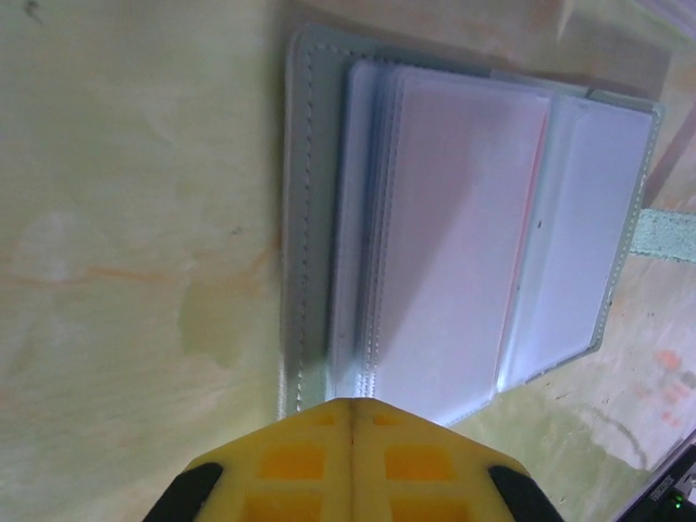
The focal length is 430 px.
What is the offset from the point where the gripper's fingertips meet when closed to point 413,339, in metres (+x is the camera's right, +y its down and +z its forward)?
(0.015, -0.010, 0.012)

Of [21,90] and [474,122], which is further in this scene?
[474,122]

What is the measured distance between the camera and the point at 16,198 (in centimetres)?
6.2

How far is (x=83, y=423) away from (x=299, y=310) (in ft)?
0.145

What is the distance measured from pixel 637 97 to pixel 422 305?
0.128 m

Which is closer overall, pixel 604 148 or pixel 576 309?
pixel 604 148

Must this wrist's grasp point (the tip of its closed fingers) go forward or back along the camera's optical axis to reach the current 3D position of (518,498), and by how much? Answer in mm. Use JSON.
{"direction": "back", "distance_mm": 39}

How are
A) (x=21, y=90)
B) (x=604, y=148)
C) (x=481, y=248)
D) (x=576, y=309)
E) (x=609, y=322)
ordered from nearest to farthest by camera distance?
(x=21, y=90)
(x=481, y=248)
(x=604, y=148)
(x=576, y=309)
(x=609, y=322)

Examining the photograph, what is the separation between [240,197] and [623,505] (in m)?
0.403

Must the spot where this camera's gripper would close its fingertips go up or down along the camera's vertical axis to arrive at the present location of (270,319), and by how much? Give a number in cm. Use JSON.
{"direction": "up", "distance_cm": 1.7}

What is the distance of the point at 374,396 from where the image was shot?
0.105 m

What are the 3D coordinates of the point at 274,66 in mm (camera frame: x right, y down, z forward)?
(-13, -36, 78)

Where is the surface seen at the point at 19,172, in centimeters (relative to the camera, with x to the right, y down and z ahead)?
(-4.7, -1.3, 6.1)

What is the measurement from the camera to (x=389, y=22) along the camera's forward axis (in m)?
0.089

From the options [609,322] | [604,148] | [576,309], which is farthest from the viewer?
[609,322]

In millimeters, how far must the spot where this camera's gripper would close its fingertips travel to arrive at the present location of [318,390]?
8

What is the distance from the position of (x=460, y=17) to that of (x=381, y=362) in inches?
3.30

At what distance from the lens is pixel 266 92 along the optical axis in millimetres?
79

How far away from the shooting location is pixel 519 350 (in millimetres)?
143

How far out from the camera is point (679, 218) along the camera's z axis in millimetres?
179

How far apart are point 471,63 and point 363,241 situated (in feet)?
0.183

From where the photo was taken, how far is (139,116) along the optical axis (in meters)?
0.068

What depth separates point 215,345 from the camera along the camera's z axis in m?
0.087

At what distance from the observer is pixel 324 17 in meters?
0.081

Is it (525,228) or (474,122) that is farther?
(525,228)

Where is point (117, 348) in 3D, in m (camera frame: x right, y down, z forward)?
(-0.041, 0.016, 0.076)

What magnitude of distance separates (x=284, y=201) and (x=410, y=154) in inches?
1.10
